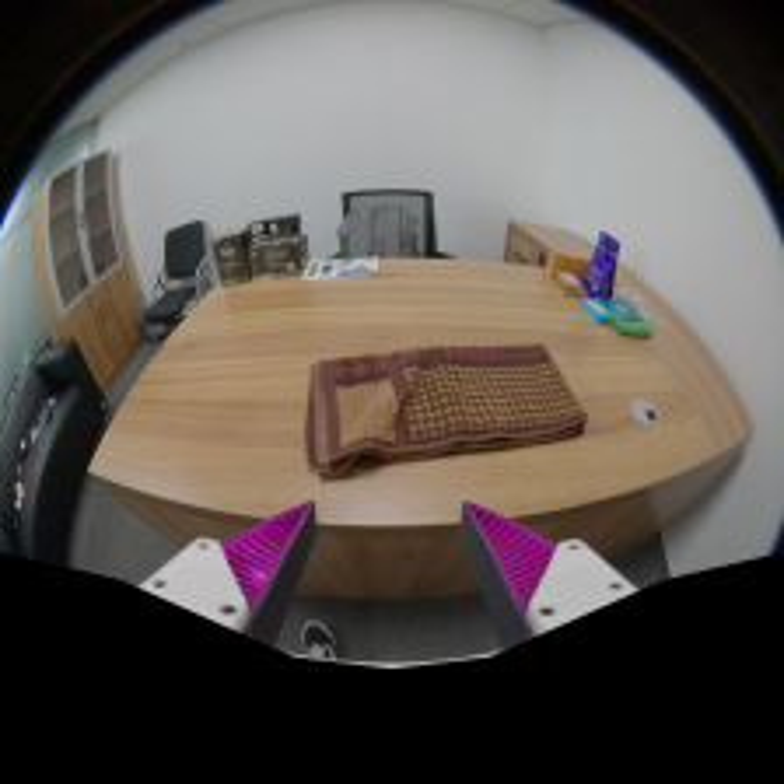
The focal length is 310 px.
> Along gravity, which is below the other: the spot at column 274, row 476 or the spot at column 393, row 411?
The spot at column 274, row 476.
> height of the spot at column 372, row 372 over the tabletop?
0.019 m.
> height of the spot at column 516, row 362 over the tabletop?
0.019 m.
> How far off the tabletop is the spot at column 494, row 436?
0.016 m.
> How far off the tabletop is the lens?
0.294 m.
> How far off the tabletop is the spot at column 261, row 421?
0.000 m.
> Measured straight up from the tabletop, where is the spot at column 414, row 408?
0.016 m.
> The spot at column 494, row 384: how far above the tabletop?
0.016 m.
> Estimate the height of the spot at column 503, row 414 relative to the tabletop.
0.016 m.
